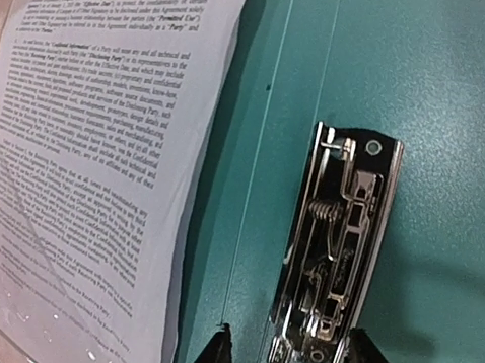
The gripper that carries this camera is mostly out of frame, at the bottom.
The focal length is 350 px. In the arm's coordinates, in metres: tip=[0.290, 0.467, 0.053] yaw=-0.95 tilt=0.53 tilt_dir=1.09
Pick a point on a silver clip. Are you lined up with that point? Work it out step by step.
Silver clip: at (339, 250)
Spot straight below the gripper: (309, 309)
Error right in the image ≈ 0.010 m
Error up in the image ≈ 0.023 m
Image right, in the arm's axes = (cos(yaw), sin(yaw)) = (cos(-0.95), sin(-0.95)) = (0.582, -0.813)
Image up, in the arm's axes = (-sin(yaw), cos(yaw)) = (0.813, 0.582)
Move = error right × image right + error up × image up = 0.010 × (0.582, -0.813) + 0.023 × (0.813, 0.582) = (0.025, 0.005) m
New position = tip + move = (0.290, 0.467) + (0.025, 0.005) = (0.315, 0.472) m
Distance to move = √(0.025² + 0.005²) = 0.025 m
Lined up (within 0.02 m)? 0.025 ≥ 0.02, so no
